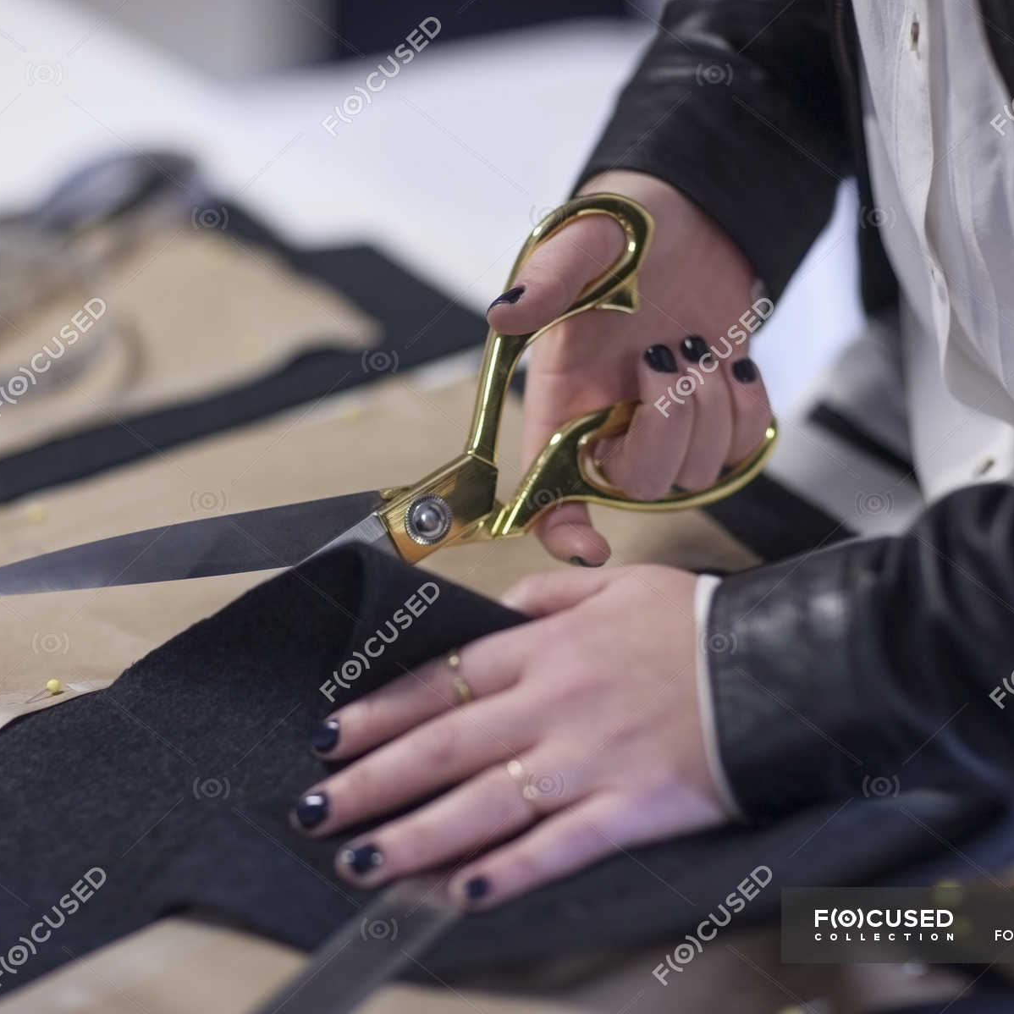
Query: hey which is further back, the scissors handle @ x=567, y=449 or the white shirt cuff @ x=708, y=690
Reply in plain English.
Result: Of the scissors handle @ x=567, y=449 and the white shirt cuff @ x=708, y=690, the one sitting further away is the scissors handle.
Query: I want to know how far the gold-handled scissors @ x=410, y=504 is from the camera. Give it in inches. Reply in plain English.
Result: The camera sees the gold-handled scissors @ x=410, y=504 at a depth of 22.1in.
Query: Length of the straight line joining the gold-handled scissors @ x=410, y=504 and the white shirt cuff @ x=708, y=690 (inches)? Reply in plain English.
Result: Measured point to point, the gold-handled scissors @ x=410, y=504 and the white shirt cuff @ x=708, y=690 are 4.2in apart.
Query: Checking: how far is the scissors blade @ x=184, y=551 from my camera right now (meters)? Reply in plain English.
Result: From the lens, the scissors blade @ x=184, y=551 is about 0.554m away.
